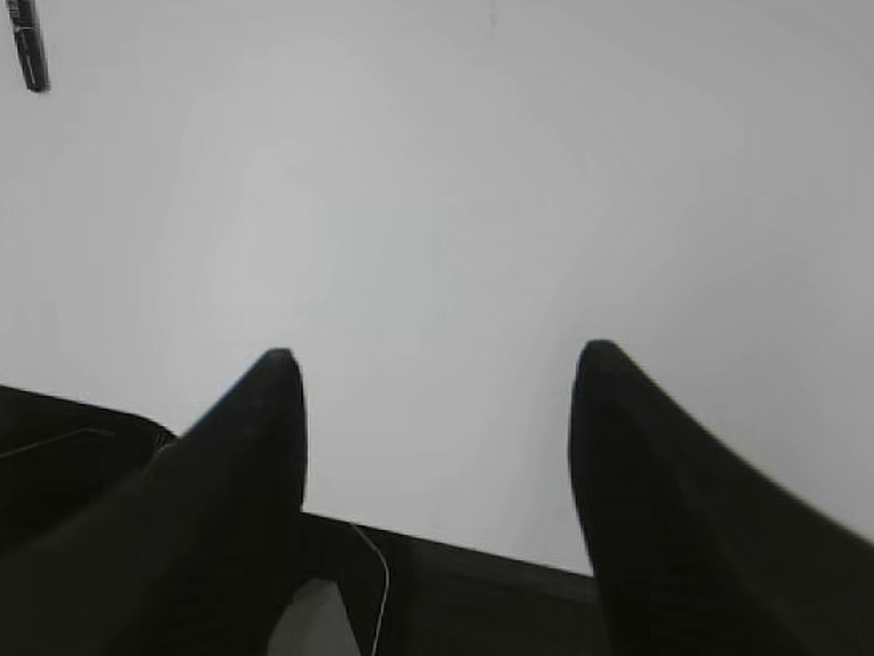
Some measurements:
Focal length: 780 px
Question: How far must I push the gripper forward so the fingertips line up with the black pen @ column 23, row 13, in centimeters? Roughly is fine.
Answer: 27 centimeters.

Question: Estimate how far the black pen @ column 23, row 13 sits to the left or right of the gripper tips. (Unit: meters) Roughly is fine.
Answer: Left: 0.18 meters.

